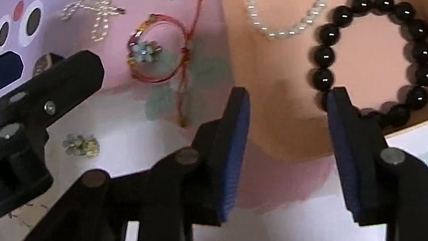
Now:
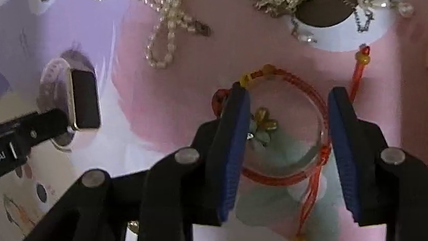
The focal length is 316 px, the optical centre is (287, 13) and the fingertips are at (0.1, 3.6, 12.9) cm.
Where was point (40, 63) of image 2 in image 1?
[29, 72]
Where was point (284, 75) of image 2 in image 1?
[160, 17]
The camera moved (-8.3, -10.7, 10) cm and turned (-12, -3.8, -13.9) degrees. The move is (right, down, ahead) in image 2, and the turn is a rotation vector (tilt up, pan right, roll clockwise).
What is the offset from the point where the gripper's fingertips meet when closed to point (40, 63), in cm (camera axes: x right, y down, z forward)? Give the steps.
Match in image 1: (29, 72)
Lens distortion: too large to triangulate
Estimated depth ≈ 21.0 cm
Right of the camera ≈ -21.5 cm
Down from the camera ≈ 4.3 cm
Offset = (right, down, depth) - fingertips = (-21.5, 4.3, 21.0) - (0.1, 3.6, 12.9) = (-21.6, 0.7, 8.1) cm
Between the fingers? no
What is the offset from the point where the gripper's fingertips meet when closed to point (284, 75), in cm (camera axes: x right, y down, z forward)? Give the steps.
Match in image 1: (160, 17)
Lens distortion: small
Without the rotation = (160, 17) rotated by (12, 3.8, 13.9) degrees = (191, -77)
Parallax in y = -77 - 75 = -152 px
Pixels from centre = -77 - 13 = -90 px
Depth = (focal length · move down - pixels from centre · move ahead) / parallax = (316 · (-10.7) - (-90) · 10) / (-152) = (-3381.2 - (-900)) / (-152) = -2481.2 / (-152) = 16.3 cm
Right of the camera = (x - centre x) · depth / focal length = (284 - 287) · 16.3 / 316 = -0.2 cm
Down from the camera = (y - centre y) · depth / focal length = (75 - 13) · 16.3 / 316 = 3.2 cm
Offset = (right, down, depth) - fingertips = (-0.2, 3.2, 16.3) - (0.1, 3.6, 12.9) = (-0.3, -0.4, 3.4) cm
Between the fingers? no
